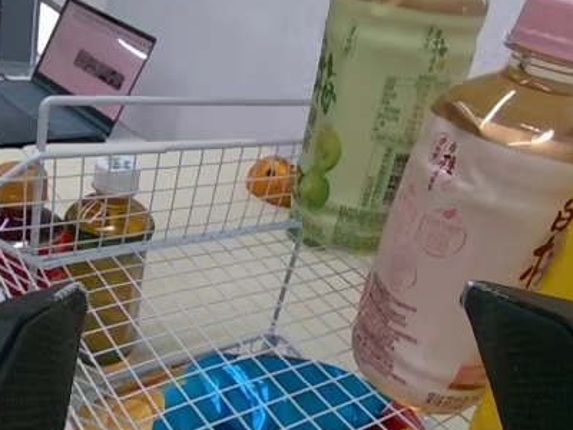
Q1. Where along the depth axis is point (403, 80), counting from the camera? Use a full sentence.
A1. From the viewpoint of this photo, point (403, 80) is 21.6 centimeters away.

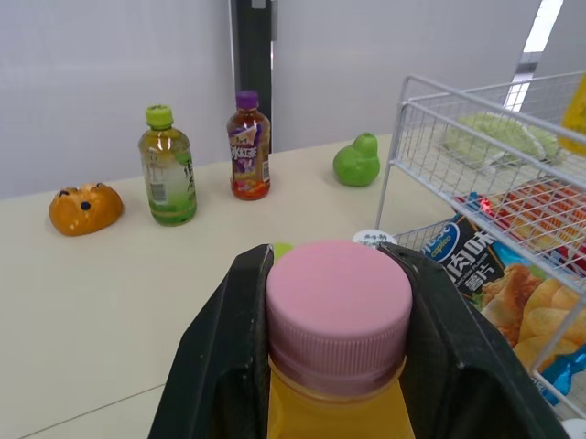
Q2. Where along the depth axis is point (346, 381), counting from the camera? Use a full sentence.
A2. From the viewpoint of this photo, point (346, 381) is 7.0 centimeters away.

